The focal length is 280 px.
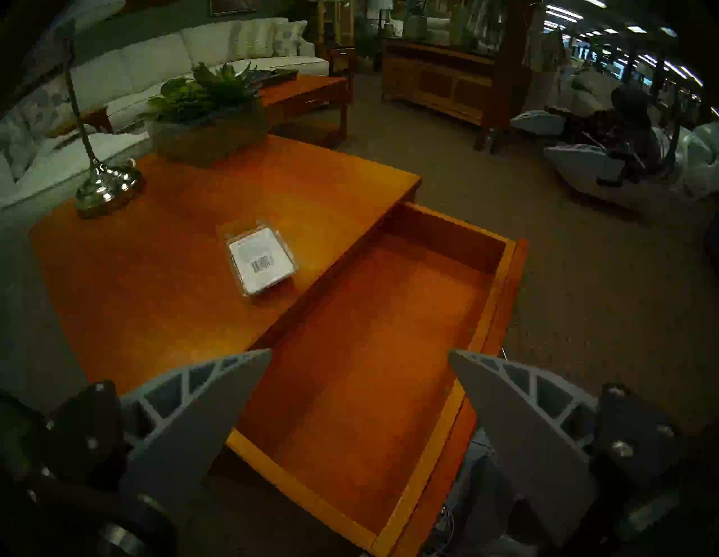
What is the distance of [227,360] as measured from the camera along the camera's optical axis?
8.9cm

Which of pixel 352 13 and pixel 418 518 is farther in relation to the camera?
pixel 352 13

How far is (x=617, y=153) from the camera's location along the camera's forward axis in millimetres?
206

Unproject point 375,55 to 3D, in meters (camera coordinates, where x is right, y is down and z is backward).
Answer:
(0.283, -3.673, -4.004)

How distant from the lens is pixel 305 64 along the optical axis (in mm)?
2325

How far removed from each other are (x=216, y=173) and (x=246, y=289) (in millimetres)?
343

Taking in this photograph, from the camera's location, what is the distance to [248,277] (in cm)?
30.1

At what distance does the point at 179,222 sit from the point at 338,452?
1.286ft

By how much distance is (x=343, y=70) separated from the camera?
3.313 meters

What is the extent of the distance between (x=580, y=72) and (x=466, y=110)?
1.043 m

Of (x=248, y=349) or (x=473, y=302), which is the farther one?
(x=473, y=302)

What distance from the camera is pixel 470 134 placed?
7.822ft

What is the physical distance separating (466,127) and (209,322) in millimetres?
3013

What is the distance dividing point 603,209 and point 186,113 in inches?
93.21

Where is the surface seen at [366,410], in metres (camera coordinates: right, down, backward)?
(0.009, 0.157, -0.320)

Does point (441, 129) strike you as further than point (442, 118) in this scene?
No

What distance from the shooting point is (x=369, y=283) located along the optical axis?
0.456 meters

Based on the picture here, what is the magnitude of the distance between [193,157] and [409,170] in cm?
158.0

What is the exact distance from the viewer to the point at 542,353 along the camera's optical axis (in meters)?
0.928

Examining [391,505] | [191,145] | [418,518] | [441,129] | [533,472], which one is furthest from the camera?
[441,129]

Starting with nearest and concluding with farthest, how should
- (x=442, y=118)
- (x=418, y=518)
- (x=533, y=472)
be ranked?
(x=533, y=472) < (x=418, y=518) < (x=442, y=118)

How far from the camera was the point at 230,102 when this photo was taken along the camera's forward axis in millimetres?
519

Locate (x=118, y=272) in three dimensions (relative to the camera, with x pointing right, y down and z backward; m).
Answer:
(-0.321, -0.010, -0.321)
